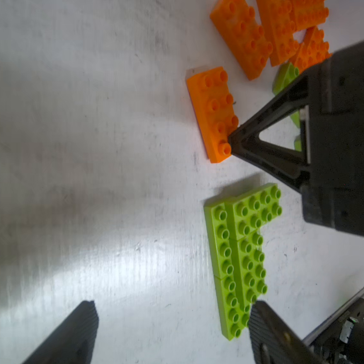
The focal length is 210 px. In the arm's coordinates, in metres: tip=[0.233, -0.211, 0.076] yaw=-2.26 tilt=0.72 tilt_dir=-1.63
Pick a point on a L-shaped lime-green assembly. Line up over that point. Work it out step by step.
L-shaped lime-green assembly: pixel (237, 252)
Where the gripper would land: (120, 263)
Offset right in the image ≈ 0.097 m
Offset up in the image ≈ -0.007 m, after correcting for the viewing angle (in raw pixels, the point is above the landing spot)
Image right, in the arm's axes = (cos(yaw), sin(yaw)) = (cos(-2.26), sin(-2.26)) = (-0.636, -0.772)
Image up, in the arm's axes = (-sin(yaw), cos(yaw)) = (0.772, -0.636)
Move = offset right · image right + offset up · image up = 0.097 · (-0.636, -0.772) + (-0.007) · (0.772, -0.636) = (-0.067, -0.070) m
New position = tip + move = (0.233, -0.211) + (-0.067, -0.070) = (0.166, -0.281) m
Distance to move = √((-0.067)² + (-0.070)²) = 0.097 m
Lined up before the move (within 0.02 m)? 0.097 ≥ 0.02, so no
